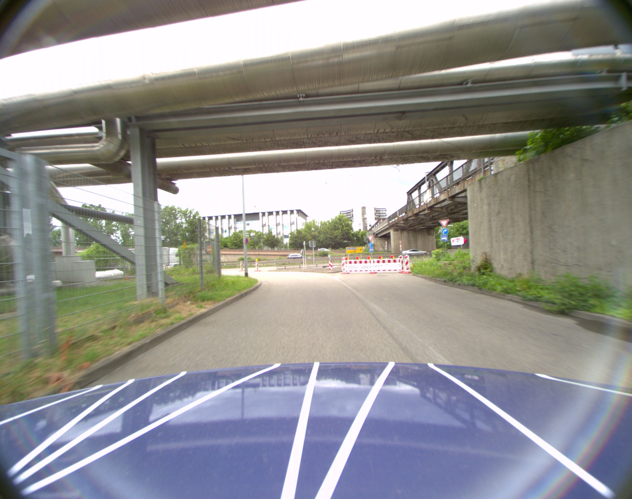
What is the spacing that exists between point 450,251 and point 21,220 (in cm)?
2321

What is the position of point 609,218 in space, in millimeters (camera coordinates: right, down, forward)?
(6630, -767, 5026)

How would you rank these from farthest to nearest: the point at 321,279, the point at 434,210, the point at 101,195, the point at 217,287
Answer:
the point at 434,210, the point at 321,279, the point at 217,287, the point at 101,195

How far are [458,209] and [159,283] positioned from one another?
1021 inches

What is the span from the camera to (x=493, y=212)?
8.43 m

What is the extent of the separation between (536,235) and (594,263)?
161cm

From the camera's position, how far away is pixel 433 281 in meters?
10.5

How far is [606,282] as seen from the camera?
5.16 meters

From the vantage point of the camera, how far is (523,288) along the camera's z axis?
19.6 feet

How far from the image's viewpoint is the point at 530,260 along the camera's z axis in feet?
23.1

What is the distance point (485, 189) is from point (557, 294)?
473cm

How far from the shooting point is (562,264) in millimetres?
6086

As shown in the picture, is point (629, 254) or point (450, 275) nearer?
point (629, 254)

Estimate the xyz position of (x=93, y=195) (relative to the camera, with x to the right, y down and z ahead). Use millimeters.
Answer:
(-3589, -906, 3565)

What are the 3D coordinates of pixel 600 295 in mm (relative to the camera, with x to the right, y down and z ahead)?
(6113, 931, 4787)

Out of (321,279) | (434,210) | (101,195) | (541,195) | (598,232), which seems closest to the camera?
(101,195)

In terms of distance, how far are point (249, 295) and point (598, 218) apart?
10.2 meters

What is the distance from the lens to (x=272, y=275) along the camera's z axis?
21463 mm

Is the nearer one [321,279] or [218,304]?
[218,304]

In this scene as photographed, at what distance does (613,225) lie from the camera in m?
4.97

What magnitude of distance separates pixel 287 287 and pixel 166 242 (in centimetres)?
659

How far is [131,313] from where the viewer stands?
15.6 feet
